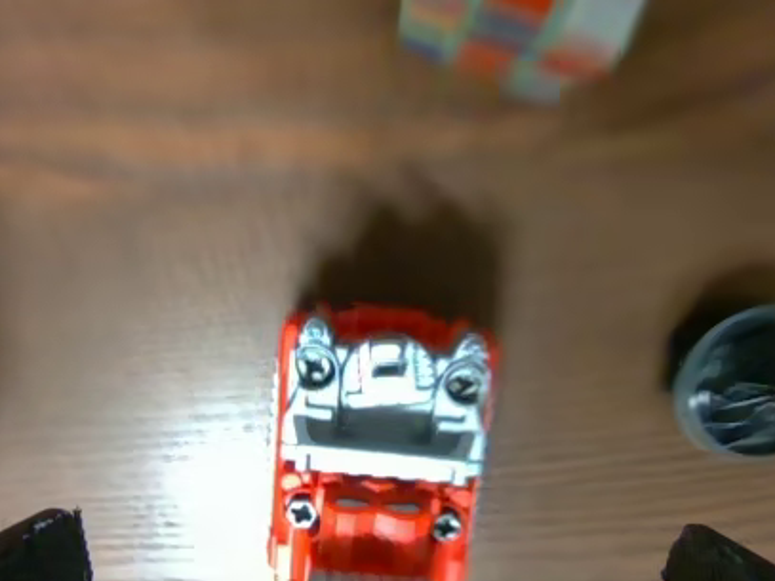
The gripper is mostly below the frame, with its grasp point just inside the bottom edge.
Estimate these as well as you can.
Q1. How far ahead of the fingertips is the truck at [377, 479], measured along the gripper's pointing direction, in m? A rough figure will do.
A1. 0.06

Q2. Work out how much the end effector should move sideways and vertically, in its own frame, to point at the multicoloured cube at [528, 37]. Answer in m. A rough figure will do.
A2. right 0.04 / up 0.08

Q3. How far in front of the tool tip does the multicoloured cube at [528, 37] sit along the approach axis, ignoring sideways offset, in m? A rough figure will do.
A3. 0.10

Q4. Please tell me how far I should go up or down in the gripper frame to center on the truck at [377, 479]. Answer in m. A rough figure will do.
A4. down 0.03

